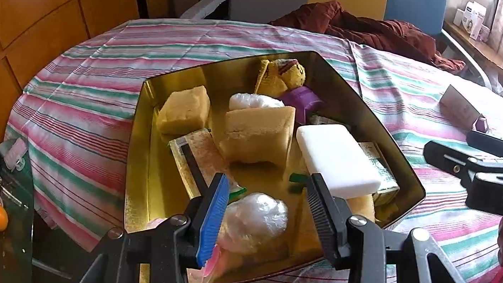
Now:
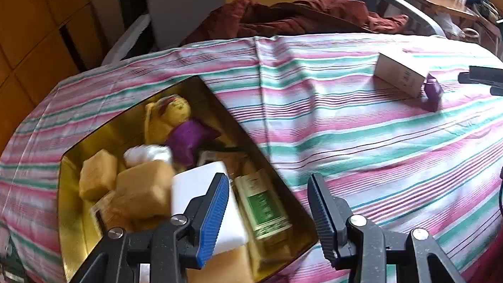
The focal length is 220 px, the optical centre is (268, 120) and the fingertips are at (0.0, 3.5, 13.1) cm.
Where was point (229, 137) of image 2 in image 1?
[339, 110]
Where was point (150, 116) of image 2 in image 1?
[266, 70]
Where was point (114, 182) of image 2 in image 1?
[206, 122]
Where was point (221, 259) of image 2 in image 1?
[352, 203]
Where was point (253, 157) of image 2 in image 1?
[360, 131]
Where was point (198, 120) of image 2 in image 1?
[311, 89]
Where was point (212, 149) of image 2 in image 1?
[323, 116]
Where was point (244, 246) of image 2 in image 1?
[371, 196]
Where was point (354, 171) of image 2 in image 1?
[428, 166]
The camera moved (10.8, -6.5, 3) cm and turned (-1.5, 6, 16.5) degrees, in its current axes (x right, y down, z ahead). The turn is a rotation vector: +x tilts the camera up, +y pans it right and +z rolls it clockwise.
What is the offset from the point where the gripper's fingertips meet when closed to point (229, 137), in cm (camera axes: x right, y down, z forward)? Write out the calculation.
Same point in image 1: (339, 110)
Lens distortion: small
With the camera's turn undone = (339, 110) rotated by (1.5, -6, -16.5) degrees = (308, 89)
Parallax in x = 308 - 229 = 79 px
Pixels from centre = 308 - 268 = 40 px
Depth = (focal length × move right - pixels from centre × move ahead) / parallax = (220 × 10.8 - 40 × 3) / 79 = (2376 - 120) / 79 = 2256 / 79 = 28.6 cm
Right of the camera = (x - centre x) × depth / focal length = (229 - 268) × 28.6 / 220 = -5.1 cm
Down from the camera = (y - centre y) × depth / focal length = (137 - 120) × 28.6 / 220 = 2.2 cm
Offset = (right, down, depth) - fingertips = (-5.1, 2.2, 28.6) - (0.0, 3.5, 13.1) = (-5.1, -1.3, 15.5) cm
Would the fingertips close on that exact spot? no
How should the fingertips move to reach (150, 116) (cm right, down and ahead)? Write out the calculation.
Same point in image 1: (266, 70)
Lens distortion: too large to triangulate
Depth ≈ 27.4 cm
Right of the camera ≈ -16.3 cm
Down from the camera ≈ -0.6 cm
Offset = (right, down, depth) - fingertips = (-16.3, -0.6, 27.4) - (0.0, 3.5, 13.1) = (-16.3, -4.1, 14.3) cm
Would the fingertips close on that exact spot? no
